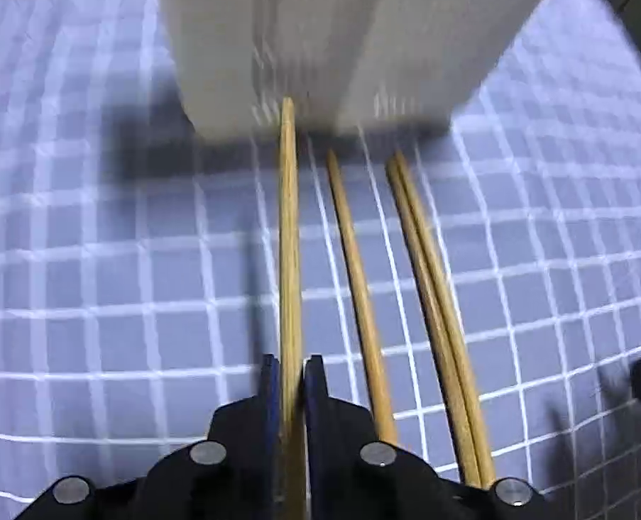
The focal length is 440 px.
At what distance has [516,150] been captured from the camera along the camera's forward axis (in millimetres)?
211

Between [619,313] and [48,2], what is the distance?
0.387 m

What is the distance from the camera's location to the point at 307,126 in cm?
17.8

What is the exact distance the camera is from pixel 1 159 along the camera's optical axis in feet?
0.560

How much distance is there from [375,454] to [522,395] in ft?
0.407

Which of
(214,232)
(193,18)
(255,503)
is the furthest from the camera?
(214,232)

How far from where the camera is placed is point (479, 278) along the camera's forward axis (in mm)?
186

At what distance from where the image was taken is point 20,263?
6.24 inches

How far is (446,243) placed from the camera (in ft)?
0.620

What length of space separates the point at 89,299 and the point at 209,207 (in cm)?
6.3

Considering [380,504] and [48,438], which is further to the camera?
[48,438]

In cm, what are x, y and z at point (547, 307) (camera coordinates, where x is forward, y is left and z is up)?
(18.7, -10.8, -2.2)

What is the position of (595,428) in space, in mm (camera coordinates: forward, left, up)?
(174, -138, -82)

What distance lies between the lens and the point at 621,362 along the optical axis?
7.33 inches

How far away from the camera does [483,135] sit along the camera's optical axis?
210 mm

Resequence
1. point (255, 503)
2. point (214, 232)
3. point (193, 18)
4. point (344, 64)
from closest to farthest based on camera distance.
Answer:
point (255, 503), point (193, 18), point (344, 64), point (214, 232)

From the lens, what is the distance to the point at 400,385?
0.168 meters

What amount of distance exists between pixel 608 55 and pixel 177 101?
318 millimetres

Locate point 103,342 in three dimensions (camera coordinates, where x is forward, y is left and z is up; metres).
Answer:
(0.156, 0.085, -0.033)

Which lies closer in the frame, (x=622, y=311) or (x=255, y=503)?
(x=255, y=503)

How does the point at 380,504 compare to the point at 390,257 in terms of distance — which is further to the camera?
the point at 390,257

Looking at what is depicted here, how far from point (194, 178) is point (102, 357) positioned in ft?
0.278

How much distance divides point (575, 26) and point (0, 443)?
1.458 feet
